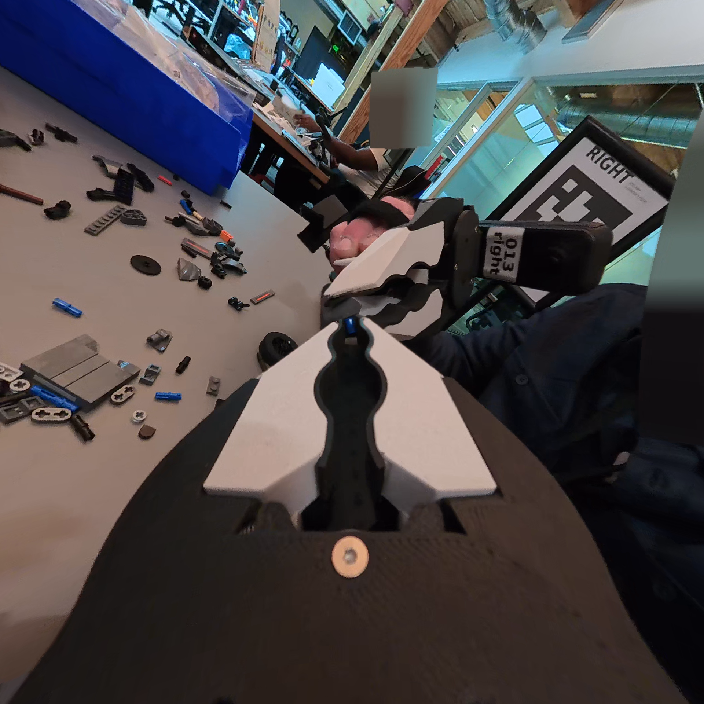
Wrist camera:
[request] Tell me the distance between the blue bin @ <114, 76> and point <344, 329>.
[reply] 45.3 cm
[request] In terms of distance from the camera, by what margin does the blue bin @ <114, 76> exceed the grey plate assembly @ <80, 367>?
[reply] 15.5 cm
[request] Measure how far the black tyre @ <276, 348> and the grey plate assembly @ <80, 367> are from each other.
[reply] 15.1 cm
